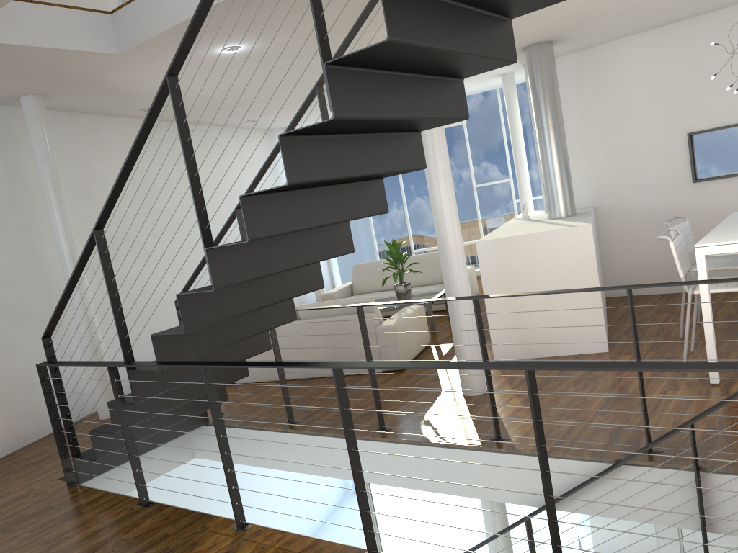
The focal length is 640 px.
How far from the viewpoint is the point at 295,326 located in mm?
4853

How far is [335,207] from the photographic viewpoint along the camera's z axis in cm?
273

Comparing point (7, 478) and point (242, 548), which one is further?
point (7, 478)

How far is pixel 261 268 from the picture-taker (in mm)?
2706

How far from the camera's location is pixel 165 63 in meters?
4.33

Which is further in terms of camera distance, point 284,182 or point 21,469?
point 284,182

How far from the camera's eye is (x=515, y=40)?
468cm

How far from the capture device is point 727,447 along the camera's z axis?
258 centimetres

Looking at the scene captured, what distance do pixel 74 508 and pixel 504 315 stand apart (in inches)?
111

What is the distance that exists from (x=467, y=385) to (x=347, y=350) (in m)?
1.21

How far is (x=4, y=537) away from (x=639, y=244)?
5.10 m

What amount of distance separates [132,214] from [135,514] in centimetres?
346

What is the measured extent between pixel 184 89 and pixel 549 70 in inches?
115

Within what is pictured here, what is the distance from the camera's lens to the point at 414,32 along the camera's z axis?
193 centimetres

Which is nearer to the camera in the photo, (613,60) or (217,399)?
(217,399)

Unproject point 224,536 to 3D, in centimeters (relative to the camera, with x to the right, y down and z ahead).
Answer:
(-59, 99, 261)

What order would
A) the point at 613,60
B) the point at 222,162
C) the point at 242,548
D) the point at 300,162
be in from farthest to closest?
1. the point at 222,162
2. the point at 613,60
3. the point at 242,548
4. the point at 300,162

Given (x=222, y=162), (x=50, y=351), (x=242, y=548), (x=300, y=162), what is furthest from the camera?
(x=222, y=162)

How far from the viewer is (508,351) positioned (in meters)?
4.39

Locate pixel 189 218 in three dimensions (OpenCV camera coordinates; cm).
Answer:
(-184, -77, 656)

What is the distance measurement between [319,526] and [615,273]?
4887 millimetres

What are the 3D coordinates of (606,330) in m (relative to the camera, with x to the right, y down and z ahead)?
(1.61, 0.25, 4.34)

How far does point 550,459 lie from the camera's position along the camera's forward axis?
2.83 meters
